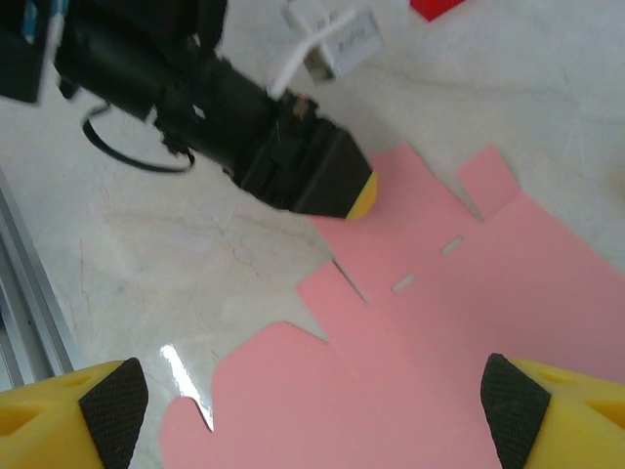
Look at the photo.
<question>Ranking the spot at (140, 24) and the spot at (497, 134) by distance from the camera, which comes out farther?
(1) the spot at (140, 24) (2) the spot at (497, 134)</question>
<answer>2</answer>
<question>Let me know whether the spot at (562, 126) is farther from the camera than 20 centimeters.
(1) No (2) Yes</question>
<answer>2</answer>
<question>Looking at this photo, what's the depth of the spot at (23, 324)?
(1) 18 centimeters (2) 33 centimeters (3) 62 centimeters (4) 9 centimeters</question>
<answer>2</answer>
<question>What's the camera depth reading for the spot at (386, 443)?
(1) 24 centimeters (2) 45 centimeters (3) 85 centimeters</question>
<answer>1</answer>
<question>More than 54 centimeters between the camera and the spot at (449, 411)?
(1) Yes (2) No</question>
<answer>2</answer>
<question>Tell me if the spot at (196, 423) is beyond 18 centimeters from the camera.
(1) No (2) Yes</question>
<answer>2</answer>
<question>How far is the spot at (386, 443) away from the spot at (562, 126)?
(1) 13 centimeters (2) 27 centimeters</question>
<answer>2</answer>
